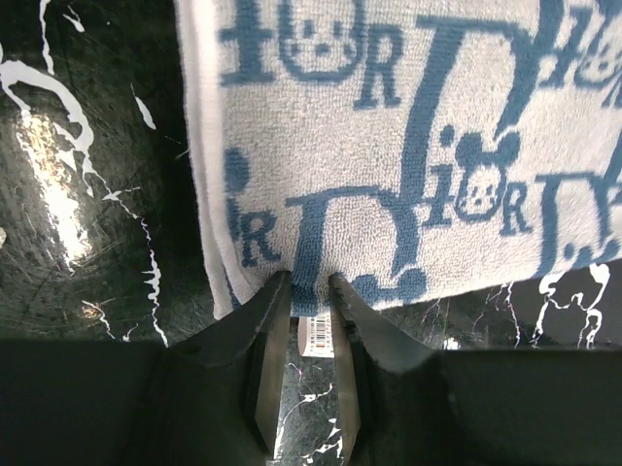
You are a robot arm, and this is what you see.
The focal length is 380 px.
Tell me whether the towel at column 422, row 149 is left or right of the end effector. right
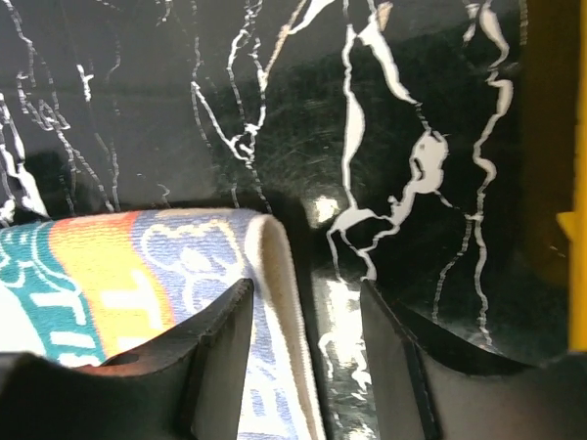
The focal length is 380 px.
Tell me whether the towel at column 88, row 287 is left or right of the end effector. left
